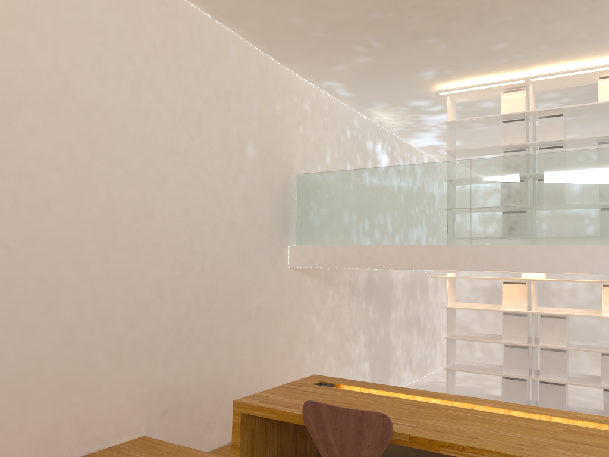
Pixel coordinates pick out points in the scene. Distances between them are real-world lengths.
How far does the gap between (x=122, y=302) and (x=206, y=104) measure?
1797mm

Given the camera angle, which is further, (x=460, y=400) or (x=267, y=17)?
(x=267, y=17)

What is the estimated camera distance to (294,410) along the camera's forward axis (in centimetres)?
230

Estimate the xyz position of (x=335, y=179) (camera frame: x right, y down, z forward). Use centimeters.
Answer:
(32, -50, 538)

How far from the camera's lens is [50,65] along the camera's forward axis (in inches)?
127

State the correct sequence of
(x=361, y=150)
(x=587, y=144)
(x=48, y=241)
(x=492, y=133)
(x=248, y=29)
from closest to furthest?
1. (x=48, y=241)
2. (x=248, y=29)
3. (x=587, y=144)
4. (x=361, y=150)
5. (x=492, y=133)

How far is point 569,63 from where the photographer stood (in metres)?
5.20

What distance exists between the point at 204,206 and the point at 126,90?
1116mm

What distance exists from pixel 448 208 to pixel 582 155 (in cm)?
114

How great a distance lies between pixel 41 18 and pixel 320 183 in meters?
2.99

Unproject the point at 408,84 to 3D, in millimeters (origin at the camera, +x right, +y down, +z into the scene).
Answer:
(1165, -1609, 5885)

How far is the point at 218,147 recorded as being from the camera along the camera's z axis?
15.0ft

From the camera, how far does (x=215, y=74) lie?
4.54 metres

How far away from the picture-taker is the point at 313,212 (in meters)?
5.49

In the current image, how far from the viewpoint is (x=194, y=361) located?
4.26m

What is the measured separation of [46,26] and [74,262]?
1456 mm

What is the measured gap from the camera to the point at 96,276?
137 inches

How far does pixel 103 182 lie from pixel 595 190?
3.70 meters

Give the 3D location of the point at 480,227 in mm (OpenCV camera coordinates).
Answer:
(1533, -8, 4599)

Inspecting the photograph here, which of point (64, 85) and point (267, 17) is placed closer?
point (64, 85)

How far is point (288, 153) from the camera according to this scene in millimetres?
5520

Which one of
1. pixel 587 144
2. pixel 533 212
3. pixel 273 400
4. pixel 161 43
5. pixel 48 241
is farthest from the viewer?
pixel 587 144

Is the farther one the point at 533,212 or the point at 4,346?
the point at 533,212
